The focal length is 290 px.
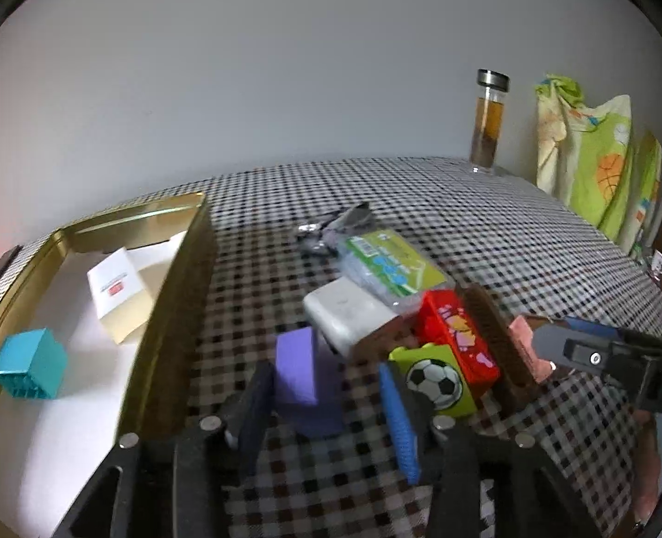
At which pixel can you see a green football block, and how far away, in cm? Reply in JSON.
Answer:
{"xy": [436, 384], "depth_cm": 10.5}

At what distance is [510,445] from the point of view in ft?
0.185

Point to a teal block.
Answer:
[29,365]

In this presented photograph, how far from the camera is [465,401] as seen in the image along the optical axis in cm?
9.9

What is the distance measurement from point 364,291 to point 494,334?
8.5 cm

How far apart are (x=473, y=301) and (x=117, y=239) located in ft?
1.052

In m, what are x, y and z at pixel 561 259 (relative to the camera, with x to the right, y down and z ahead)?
(0.268, -0.020, 0.249)

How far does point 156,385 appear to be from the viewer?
9.6cm

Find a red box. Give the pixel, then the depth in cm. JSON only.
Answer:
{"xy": [455, 342], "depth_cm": 12.3}

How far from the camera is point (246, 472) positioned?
60 mm

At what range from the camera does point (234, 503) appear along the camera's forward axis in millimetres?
86

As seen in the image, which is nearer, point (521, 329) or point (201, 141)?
point (521, 329)

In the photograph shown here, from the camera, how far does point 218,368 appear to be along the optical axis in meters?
0.145

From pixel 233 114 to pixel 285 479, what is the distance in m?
0.468

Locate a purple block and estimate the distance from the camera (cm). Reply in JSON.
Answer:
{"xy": [302, 375], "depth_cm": 10.0}

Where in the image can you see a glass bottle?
(490, 120)

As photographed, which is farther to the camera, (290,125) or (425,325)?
(290,125)

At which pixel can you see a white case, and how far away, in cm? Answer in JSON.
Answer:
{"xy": [344, 315], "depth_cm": 15.2}

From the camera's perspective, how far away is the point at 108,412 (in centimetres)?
10.6

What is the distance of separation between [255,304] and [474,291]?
0.152 meters

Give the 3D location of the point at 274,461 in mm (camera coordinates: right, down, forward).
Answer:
(-26, 86, 104)

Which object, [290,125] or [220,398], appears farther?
[290,125]

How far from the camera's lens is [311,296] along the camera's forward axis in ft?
0.541
